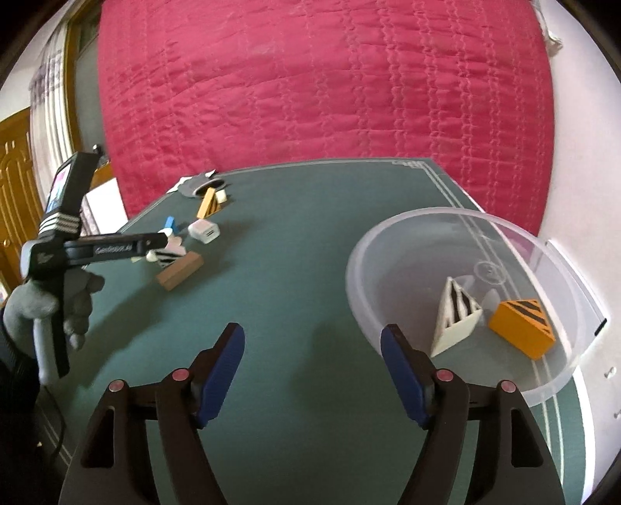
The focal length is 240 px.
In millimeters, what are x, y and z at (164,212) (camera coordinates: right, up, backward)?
(-348, 120, -486)

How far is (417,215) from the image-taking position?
0.24m

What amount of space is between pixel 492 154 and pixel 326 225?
1.960 ft

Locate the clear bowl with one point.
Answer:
(388, 249)

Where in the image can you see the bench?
[303, 272]

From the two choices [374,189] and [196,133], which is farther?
[196,133]

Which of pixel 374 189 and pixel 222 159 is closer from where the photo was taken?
pixel 374 189

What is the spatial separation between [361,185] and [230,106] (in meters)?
0.48

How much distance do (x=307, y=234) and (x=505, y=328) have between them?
24.4 cm

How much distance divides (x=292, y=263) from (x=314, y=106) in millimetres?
508

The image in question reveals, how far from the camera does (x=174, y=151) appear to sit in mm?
659

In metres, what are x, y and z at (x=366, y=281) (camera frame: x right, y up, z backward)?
(0.044, -0.014, -0.186)

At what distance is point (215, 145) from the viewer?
0.64 meters

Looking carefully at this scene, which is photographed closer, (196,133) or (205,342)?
(205,342)

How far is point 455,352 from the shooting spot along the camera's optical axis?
0.14 meters

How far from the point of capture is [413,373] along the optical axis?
0.07 m

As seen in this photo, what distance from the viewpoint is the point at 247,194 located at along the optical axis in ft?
1.52

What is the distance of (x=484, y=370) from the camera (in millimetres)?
124

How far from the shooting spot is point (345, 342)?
171 mm
